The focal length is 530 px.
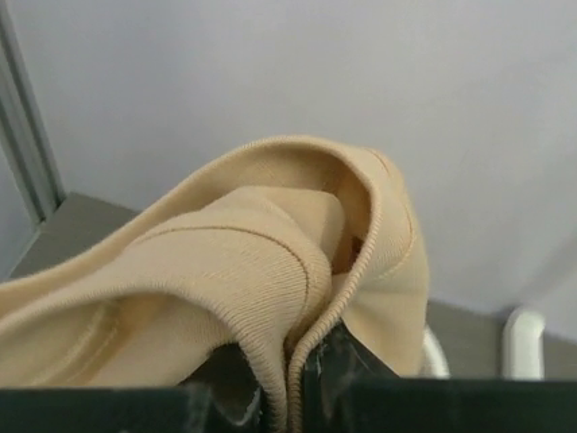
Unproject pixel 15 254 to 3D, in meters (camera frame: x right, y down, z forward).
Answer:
(-0.274, 0.038, 0.537)

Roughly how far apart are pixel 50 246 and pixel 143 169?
12.0cm

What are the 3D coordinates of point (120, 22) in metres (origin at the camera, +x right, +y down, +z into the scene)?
(-0.121, -0.140, 0.391)

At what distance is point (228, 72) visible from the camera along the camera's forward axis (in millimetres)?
398

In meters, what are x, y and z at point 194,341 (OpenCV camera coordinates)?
(-0.019, 0.026, 0.108)

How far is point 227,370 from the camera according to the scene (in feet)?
0.293

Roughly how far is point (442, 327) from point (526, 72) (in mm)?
274

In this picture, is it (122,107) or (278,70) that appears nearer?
(278,70)

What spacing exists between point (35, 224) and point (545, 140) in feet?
1.593

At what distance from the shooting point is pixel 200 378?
8.5 centimetres

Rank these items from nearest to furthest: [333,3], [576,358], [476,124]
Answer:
[333,3]
[476,124]
[576,358]

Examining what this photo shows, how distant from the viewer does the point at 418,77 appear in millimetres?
361

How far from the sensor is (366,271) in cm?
11.6

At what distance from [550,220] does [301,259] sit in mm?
380

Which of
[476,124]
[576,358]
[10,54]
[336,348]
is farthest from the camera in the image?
[576,358]

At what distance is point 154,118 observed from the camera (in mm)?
454

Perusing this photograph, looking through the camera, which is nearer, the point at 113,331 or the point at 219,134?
the point at 113,331

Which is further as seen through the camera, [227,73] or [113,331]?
[227,73]

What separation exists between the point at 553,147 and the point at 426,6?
141mm

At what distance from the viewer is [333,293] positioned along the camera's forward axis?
11.2 centimetres

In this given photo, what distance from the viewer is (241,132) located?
44.1 cm

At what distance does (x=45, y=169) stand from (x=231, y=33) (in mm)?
261

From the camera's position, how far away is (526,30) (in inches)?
12.53
